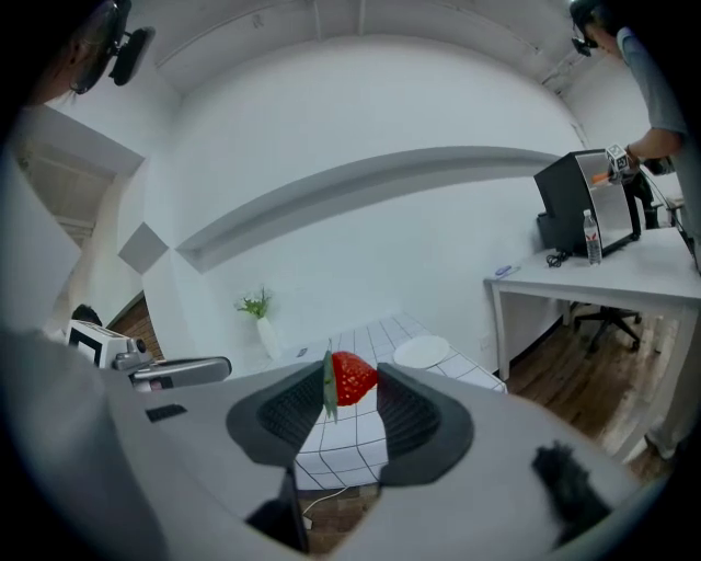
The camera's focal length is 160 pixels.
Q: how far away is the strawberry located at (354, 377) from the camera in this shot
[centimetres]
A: 9.7 centimetres
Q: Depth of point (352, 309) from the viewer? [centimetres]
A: 79.7 centimetres
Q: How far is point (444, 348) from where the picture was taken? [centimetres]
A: 38.2 centimetres
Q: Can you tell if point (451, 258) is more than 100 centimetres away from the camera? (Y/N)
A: N
